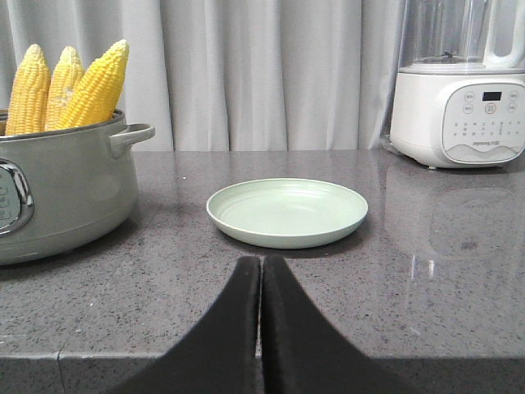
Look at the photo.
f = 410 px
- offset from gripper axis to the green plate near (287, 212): right by 0.036m and down by 0.151m
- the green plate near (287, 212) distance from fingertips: 0.406m
